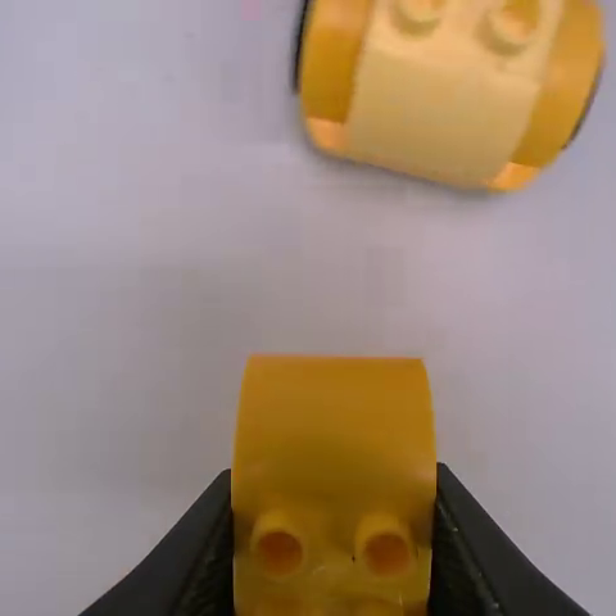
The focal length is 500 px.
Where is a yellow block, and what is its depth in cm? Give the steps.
Pixel: (336, 462)
Opposite edges: (232, 486), (435, 486)
Span in pixels = 435 - 232 = 203 px
Physical span: about 3.0 cm
Depth = focal length * physical span / span in pixels = 500 * 3.0 / 203 = 7.4 cm
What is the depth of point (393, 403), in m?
0.079
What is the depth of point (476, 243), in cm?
13.0
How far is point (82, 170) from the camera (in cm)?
12.9
